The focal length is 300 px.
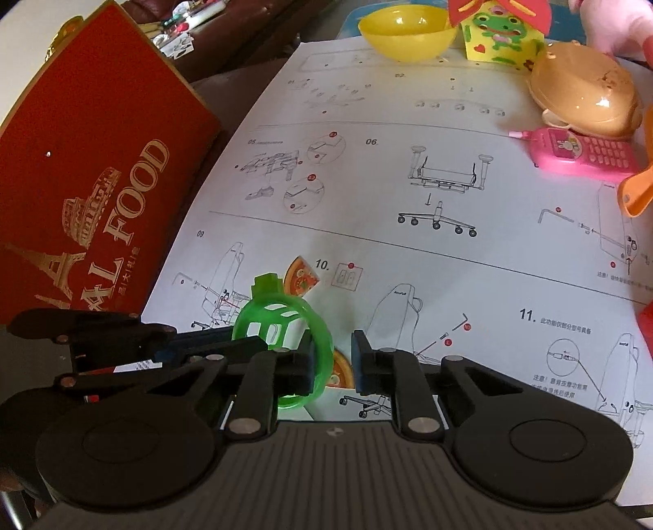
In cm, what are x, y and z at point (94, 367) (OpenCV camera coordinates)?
(-12.7, 5.5, 11.5)

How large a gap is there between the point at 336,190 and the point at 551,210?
15.5 cm

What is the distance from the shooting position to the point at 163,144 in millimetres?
283

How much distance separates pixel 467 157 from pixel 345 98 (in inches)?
5.49

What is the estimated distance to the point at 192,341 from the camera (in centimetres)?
15.1

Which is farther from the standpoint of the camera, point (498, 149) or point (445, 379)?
point (498, 149)

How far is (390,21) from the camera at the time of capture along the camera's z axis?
24.7 centimetres

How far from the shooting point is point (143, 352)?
0.135 metres

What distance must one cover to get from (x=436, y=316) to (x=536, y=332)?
2.36 inches

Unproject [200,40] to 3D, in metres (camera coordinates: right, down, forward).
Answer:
(-0.526, -0.861, 0.856)

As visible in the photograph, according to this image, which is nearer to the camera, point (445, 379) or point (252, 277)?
point (445, 379)

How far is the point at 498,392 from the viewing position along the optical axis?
0.068 metres

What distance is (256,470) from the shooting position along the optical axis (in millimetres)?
42

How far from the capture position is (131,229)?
0.875 ft

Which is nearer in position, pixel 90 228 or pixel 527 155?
pixel 527 155

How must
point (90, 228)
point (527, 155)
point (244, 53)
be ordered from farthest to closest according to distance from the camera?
point (244, 53)
point (90, 228)
point (527, 155)

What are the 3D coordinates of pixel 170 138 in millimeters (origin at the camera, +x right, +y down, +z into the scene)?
(-189, -143, 288)

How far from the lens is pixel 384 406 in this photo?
152mm

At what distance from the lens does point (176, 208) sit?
12.56 inches

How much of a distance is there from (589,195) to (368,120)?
19.1 centimetres

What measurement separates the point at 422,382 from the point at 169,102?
14.18 inches

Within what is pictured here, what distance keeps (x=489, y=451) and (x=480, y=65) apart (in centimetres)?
32.0

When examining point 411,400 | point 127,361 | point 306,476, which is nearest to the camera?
point 306,476
